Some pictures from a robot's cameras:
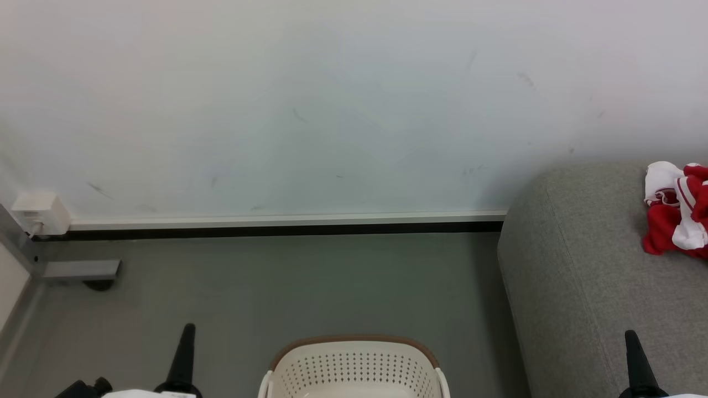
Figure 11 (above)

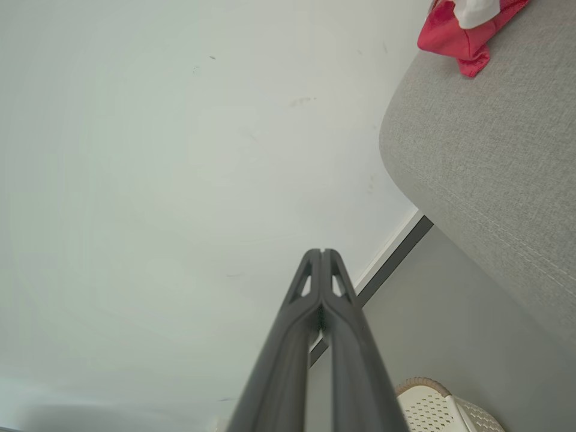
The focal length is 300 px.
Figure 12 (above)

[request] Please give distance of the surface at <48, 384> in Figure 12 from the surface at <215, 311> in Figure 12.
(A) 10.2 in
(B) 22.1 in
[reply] (B)
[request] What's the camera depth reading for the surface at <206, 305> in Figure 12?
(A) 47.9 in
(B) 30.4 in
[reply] (B)
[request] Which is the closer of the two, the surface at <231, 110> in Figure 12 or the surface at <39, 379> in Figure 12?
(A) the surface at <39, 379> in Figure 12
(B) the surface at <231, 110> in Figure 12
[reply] (B)
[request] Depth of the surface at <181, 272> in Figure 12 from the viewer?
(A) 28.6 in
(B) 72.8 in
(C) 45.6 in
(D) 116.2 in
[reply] (A)
